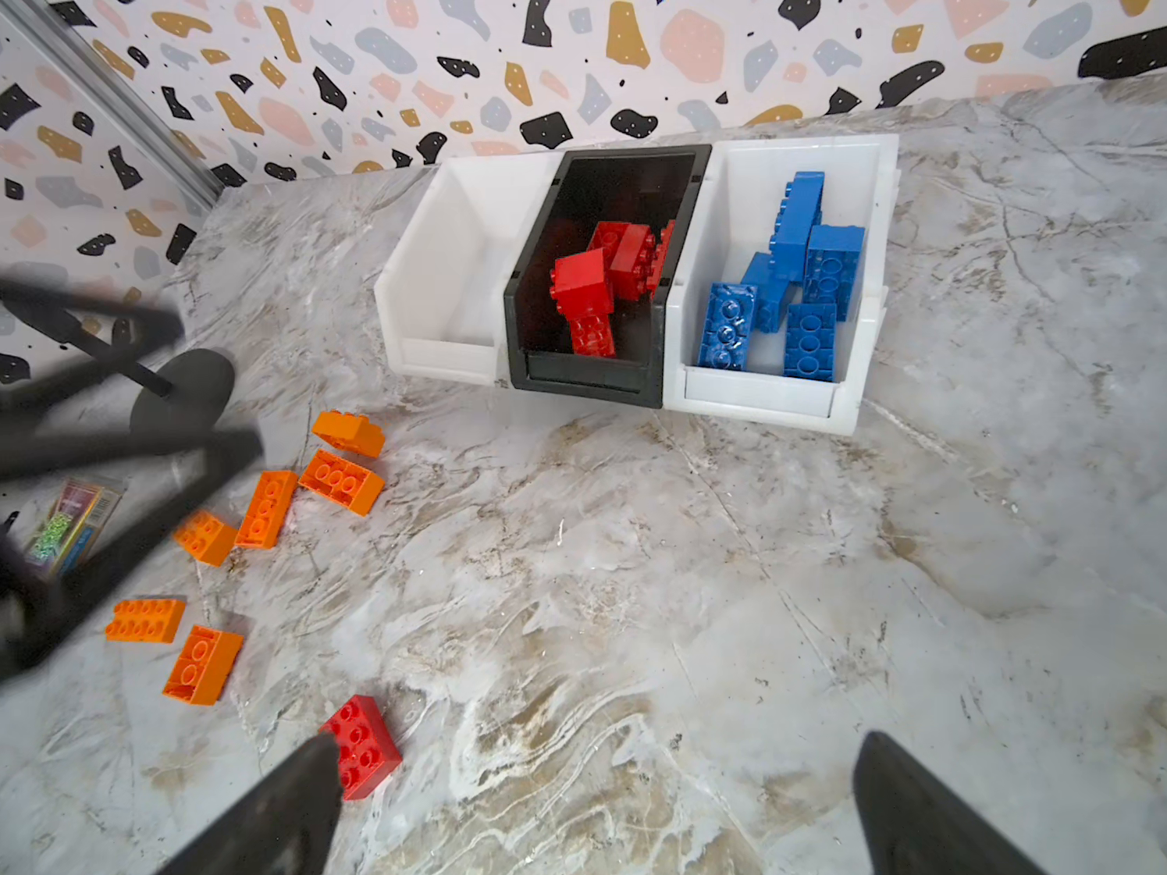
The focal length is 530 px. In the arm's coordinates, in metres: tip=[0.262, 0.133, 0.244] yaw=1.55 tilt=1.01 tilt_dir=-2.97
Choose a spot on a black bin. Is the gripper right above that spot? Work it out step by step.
Black bin: at (583, 376)
Going straight down, the gripper lands at: (714, 772)
Gap right in the image ≈ -0.062 m
Gap up in the image ≈ 0.236 m
Image right, in the arm's axes = (cos(yaw), sin(yaw)) = (cos(1.55), sin(1.55)) = (0.021, 1.000)
Image up, in the arm's axes = (-sin(yaw), cos(yaw)) = (-1.000, 0.021)
Move = gap right × image right + gap up × image up = -0.062 × (0.021, 1.000) + 0.236 × (-1.000, 0.021) = (-0.237, -0.057) m
New position = tip + move = (0.262, 0.133) + (-0.237, -0.057) = (0.025, 0.076) m
Length of the move = √((-0.237)² + (-0.057)²) = 0.244 m
Lined up (within 0.02 m)? 0.244 ≥ 0.02, so no
